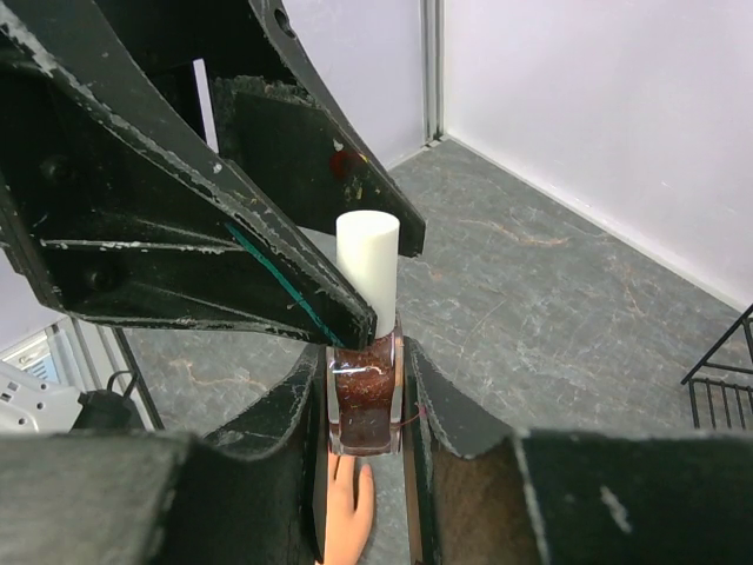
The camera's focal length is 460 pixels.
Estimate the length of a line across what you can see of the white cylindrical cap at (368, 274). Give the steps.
True size: about 1.3 cm
Edge pixels: (344, 274), (395, 274)
Size in pixels = 395 - 344 = 51 px
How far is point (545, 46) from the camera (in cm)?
68.5
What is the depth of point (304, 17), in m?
0.691
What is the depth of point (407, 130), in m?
0.962
